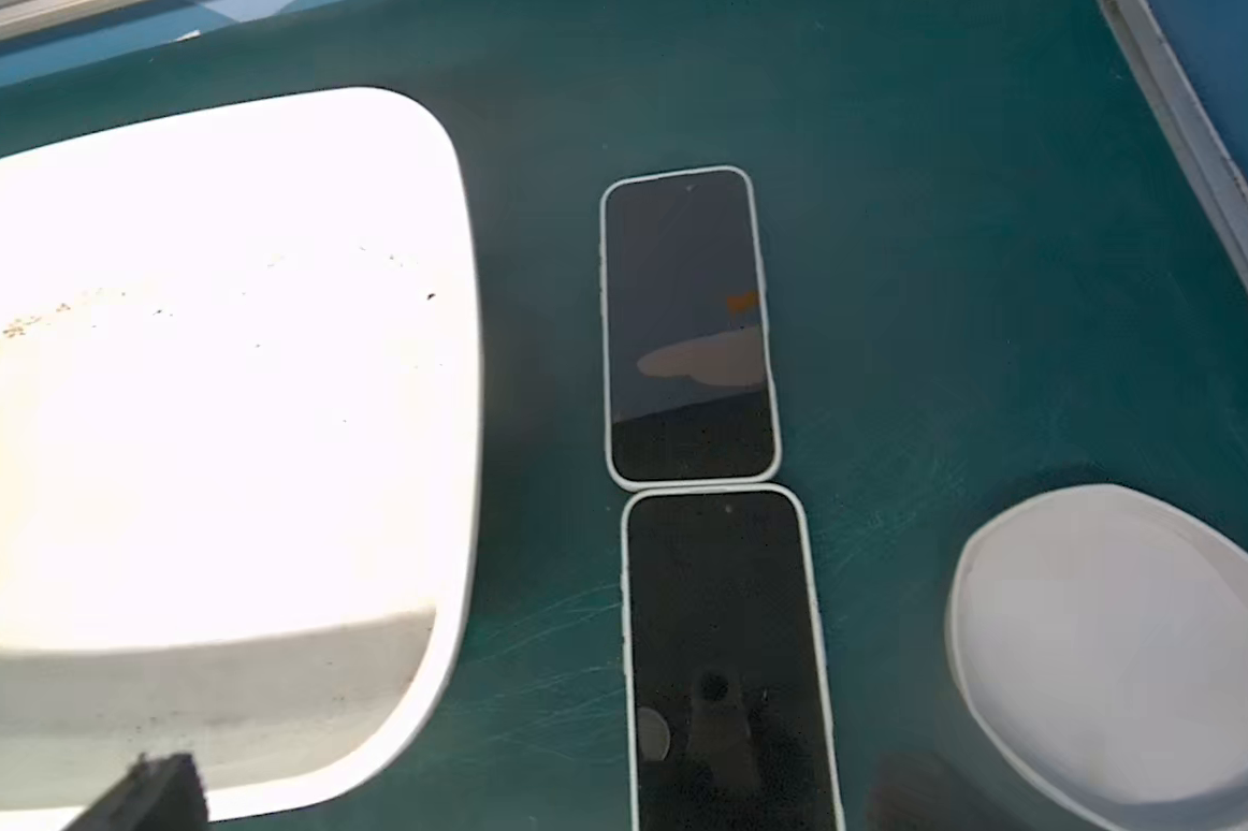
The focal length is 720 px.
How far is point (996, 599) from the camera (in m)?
0.276
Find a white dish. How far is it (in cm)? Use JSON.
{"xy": [1130, 672], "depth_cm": 25.8}
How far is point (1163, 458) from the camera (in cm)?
28.7
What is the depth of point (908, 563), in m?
0.291
